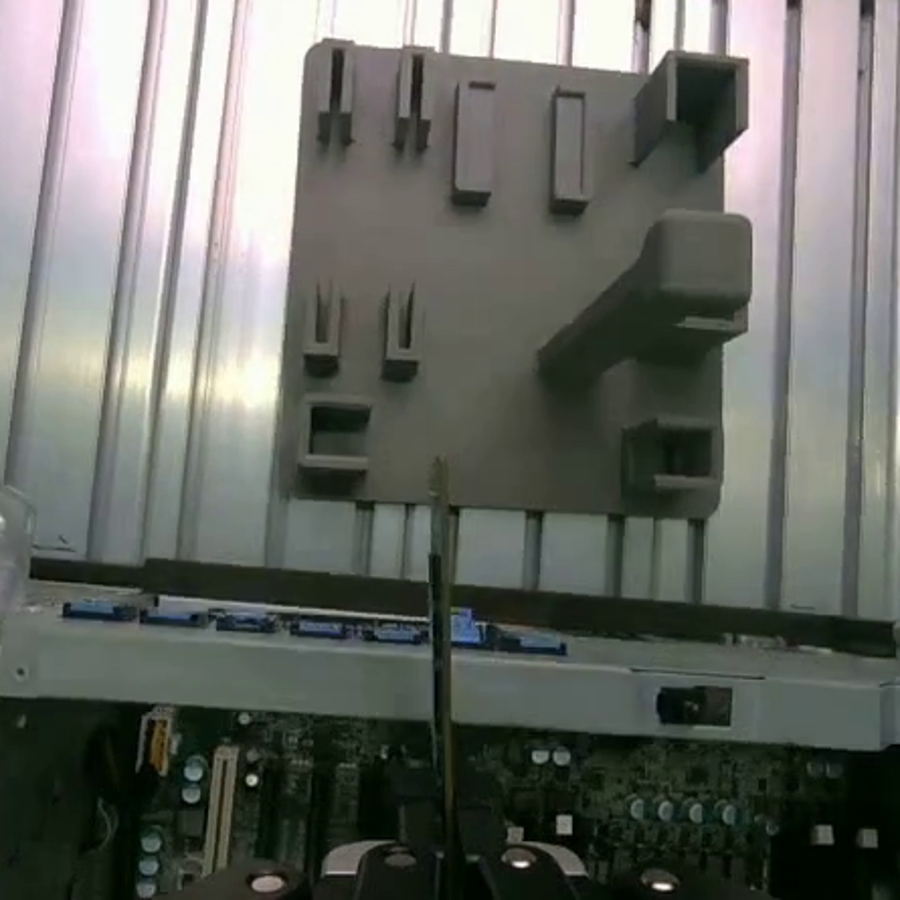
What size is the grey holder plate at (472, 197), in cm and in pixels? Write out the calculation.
Actual size ≈ 21.5 cm
Opposite edges: (505, 506), (529, 64)
Size in the image = sqrt((529 - 505)^2 + (506 - 64)^2) = 443 px
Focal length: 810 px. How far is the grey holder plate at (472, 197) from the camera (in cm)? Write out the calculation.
Distance = focal length * actual size / size in the image = 810 * 21.5 / 443 = 39.3 cm
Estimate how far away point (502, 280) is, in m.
0.376
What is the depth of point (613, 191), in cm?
38.5
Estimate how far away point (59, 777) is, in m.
0.248
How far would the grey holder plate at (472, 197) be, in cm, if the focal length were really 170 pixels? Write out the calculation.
Distance = focal length * actual size / size in the image = 170 * 21.5 / 443 = 8.3 cm
